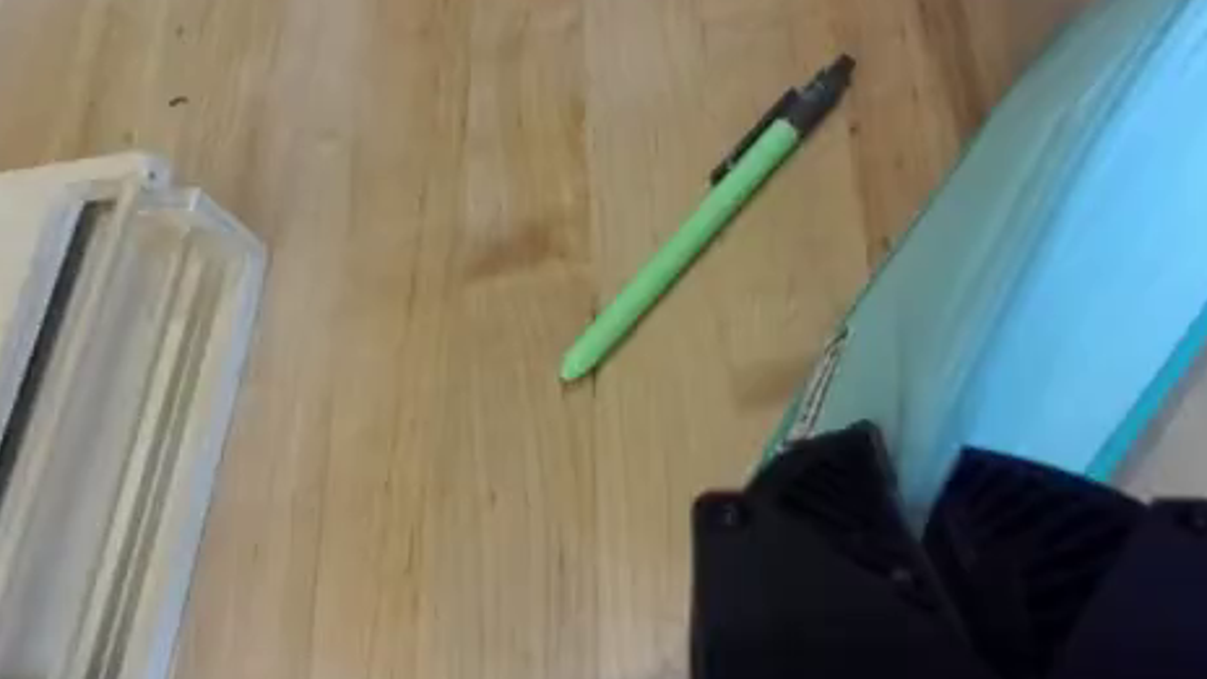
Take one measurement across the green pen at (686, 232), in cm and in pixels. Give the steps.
Real size ≈ 14.7 cm
Edges: (560, 372), (847, 57)
Size in the image = √((847 − 560)² + (372 − 57)²) = 426 px
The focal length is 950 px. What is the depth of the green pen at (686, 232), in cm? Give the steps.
Distance from the camera = focal length × real size / size in the image = 950 × 14.7 / 426 = 32.8 cm
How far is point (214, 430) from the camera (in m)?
0.32
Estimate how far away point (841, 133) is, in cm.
32.2
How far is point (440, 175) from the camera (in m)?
0.35
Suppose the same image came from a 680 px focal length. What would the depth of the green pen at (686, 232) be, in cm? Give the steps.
Distance from the camera = focal length × real size / size in the image = 680 × 14.7 / 426 = 23.5 cm
